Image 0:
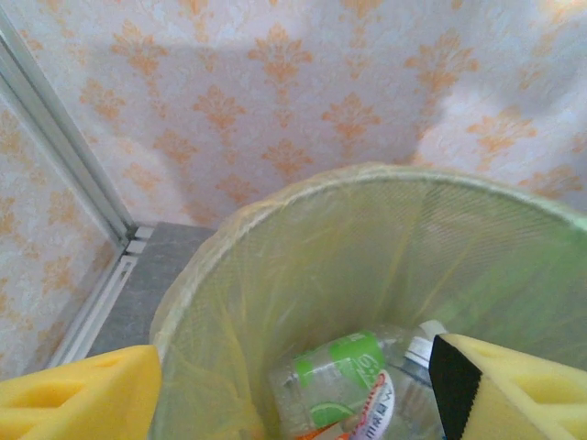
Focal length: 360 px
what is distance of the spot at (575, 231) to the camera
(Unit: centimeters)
20.1 centimetres.
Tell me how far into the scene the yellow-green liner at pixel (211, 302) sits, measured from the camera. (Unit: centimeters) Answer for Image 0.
19.6 centimetres.
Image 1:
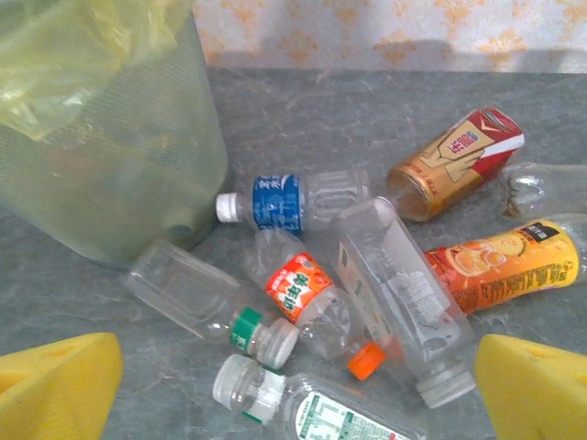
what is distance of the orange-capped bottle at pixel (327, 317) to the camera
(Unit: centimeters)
29.5 centimetres.
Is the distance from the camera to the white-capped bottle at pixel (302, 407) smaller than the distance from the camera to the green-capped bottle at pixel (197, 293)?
Yes.
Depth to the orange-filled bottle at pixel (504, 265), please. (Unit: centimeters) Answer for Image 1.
29.8 centimetres.
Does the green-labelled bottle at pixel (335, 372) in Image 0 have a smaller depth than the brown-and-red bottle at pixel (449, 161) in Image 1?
Yes.
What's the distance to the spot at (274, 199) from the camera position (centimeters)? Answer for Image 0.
21.8 centimetres.
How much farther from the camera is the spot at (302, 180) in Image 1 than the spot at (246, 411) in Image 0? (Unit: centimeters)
11.2 centimetres.
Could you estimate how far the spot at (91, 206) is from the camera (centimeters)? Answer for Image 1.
28.4 centimetres.
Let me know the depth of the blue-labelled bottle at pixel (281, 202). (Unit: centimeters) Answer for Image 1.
35.4 centimetres.
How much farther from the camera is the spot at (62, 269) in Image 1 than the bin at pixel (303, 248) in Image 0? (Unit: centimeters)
15.5 centimetres.
